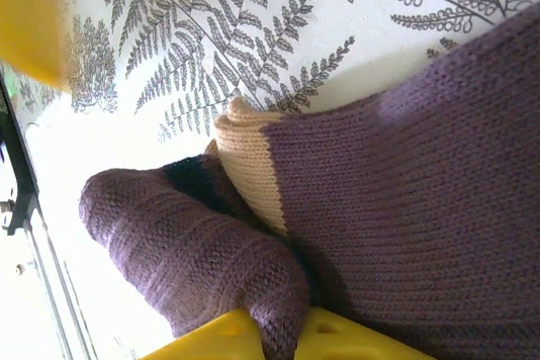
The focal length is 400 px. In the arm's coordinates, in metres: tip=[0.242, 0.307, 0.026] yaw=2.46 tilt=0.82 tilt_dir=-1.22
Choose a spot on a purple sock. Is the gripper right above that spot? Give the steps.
Purple sock: pixel (433, 190)
Where the gripper would land: (326, 305)
Error right in the image ≈ 0.034 m
Error up in the image ≈ 0.034 m
Image right, in the arm's axes = (cos(yaw), sin(yaw)) = (cos(2.46), sin(2.46)) = (-0.777, 0.630)
Image up, in the arm's axes = (-sin(yaw), cos(yaw)) = (-0.630, -0.777)
Move = error right · image right + error up · image up = 0.034 · (-0.777, 0.630) + 0.034 · (-0.630, -0.777) = (-0.048, -0.005) m
Goal = tip + move = (0.242, 0.307) + (-0.048, -0.005) = (0.194, 0.302) m
Length of the move = √((-0.048)² + (-0.005)²) = 0.048 m
Lined up (within 0.02 m)? 0.048 ≥ 0.02, so no
